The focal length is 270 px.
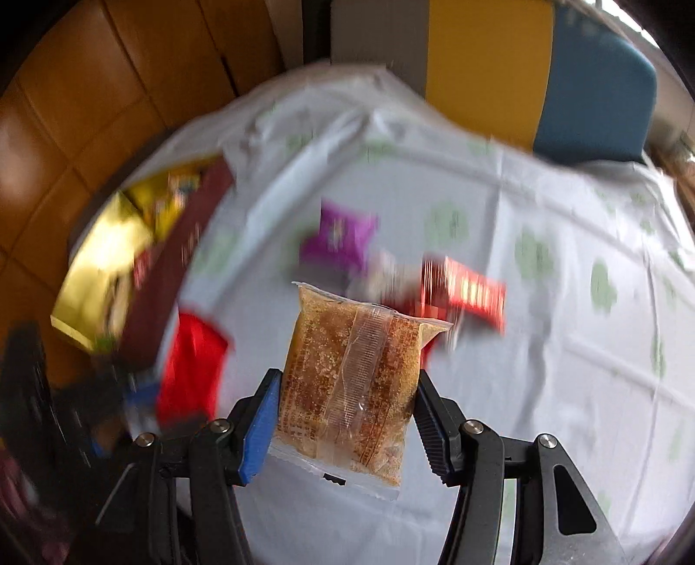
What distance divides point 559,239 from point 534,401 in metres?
0.173

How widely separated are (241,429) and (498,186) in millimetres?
318

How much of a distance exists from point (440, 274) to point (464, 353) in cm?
6.0

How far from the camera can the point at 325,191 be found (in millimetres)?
268

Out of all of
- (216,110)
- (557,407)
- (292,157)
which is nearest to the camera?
(557,407)

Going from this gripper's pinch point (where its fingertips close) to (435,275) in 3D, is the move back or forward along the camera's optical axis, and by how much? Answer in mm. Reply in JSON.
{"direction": "forward", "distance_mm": 45}

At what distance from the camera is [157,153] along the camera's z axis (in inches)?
18.94

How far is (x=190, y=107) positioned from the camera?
74.1 cm

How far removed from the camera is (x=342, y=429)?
9.7 centimetres

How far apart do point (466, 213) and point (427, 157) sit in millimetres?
98

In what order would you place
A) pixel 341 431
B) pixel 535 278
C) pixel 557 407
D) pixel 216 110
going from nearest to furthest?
pixel 341 431
pixel 557 407
pixel 535 278
pixel 216 110

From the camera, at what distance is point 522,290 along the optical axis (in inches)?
7.58

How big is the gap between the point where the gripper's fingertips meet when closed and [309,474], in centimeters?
8.5

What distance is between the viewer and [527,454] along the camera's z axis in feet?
0.199

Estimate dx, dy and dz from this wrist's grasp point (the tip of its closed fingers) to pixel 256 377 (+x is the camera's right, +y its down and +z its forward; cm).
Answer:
(-6.7, 1.9, 5.7)

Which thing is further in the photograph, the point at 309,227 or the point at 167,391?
the point at 309,227

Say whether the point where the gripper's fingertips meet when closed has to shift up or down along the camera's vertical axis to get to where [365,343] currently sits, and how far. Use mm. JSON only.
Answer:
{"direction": "up", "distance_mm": 21}

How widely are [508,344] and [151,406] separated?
31.1 centimetres

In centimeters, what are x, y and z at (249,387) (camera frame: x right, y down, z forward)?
(-7.1, 6.2, 18.3)

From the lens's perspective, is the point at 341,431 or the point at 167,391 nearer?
the point at 341,431

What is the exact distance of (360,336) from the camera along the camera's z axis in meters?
0.106

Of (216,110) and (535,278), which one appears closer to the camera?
(535,278)

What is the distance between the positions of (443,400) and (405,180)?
9.49 inches

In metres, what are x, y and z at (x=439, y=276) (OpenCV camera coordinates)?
(0.064, -0.018, 0.172)

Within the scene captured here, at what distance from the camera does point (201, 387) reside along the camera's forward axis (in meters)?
0.165

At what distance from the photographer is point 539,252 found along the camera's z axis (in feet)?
0.674

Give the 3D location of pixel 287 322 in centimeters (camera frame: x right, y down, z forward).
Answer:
(-4.4, 1.5, 20.4)
